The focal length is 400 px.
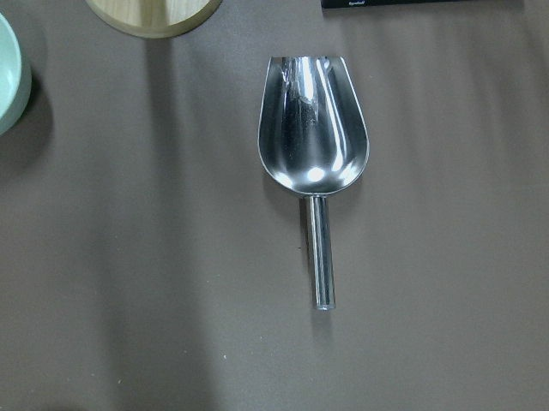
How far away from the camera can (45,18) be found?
1.235ft

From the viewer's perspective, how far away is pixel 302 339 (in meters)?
0.370

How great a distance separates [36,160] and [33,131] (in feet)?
0.091

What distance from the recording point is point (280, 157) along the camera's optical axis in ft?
1.153

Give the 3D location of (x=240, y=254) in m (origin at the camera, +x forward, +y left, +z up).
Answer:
(0.372, 0.033, -0.047)

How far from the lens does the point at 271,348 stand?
36.7cm

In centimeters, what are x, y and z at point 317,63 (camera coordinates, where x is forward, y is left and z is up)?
(36.9, -3.9, 13.1)

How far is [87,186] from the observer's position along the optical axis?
1.209 ft

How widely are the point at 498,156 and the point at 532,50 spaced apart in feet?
0.384

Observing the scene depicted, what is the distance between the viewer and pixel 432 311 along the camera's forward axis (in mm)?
377

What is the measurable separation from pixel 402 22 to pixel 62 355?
453mm

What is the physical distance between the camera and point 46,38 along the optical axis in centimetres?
37.5

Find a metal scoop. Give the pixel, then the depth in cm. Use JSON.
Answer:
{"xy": [313, 128], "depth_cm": 35.9}

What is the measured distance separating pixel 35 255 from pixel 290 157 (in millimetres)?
249

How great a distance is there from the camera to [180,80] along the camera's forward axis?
0.380m
